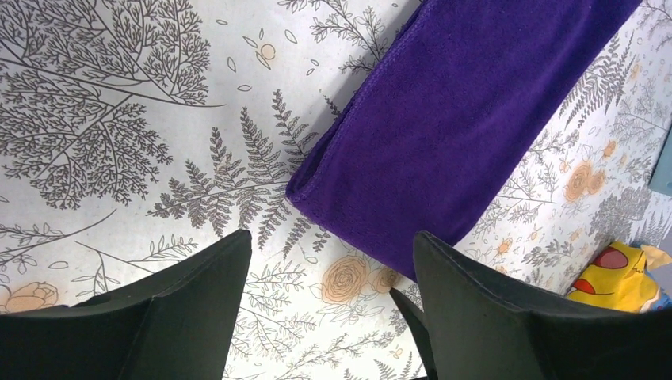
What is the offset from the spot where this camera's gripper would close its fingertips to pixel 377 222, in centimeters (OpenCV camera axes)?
(2.9, 0.0, 7.8)

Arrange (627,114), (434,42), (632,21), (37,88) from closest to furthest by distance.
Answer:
1. (37,88)
2. (434,42)
3. (632,21)
4. (627,114)

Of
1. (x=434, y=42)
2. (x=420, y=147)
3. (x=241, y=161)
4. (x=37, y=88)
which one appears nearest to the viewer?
(x=37, y=88)

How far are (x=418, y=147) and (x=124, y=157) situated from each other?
168mm

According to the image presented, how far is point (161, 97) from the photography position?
15.3 cm

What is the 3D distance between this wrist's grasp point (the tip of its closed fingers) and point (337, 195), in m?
0.06

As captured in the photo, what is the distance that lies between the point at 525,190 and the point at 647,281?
30.2 cm

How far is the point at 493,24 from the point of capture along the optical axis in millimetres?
219

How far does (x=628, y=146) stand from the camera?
395mm

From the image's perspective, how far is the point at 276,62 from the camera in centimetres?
17.2

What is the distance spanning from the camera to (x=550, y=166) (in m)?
0.33

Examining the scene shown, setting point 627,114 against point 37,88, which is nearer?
point 37,88

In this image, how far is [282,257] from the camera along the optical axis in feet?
0.70

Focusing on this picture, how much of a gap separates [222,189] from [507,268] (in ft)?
1.00

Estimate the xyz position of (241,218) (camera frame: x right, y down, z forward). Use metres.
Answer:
(-0.054, 0.015, 0.192)

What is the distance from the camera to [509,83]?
0.24 m

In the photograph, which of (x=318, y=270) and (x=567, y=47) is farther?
(x=567, y=47)

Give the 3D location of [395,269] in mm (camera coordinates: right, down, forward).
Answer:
(43, 57, 254)

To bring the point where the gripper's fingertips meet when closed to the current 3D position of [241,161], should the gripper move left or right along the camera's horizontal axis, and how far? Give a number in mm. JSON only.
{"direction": "left", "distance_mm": 48}

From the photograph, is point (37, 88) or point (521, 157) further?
point (521, 157)

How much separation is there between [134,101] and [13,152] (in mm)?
49

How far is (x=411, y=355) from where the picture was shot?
0.32 metres

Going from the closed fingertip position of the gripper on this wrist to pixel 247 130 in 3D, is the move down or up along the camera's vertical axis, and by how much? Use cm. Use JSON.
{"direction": "up", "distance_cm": 5.2}

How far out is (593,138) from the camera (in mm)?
350

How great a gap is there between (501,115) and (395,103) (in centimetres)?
9.8

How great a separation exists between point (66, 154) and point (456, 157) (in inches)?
8.87

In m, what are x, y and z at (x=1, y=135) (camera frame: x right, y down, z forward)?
(-0.131, -0.022, 0.132)
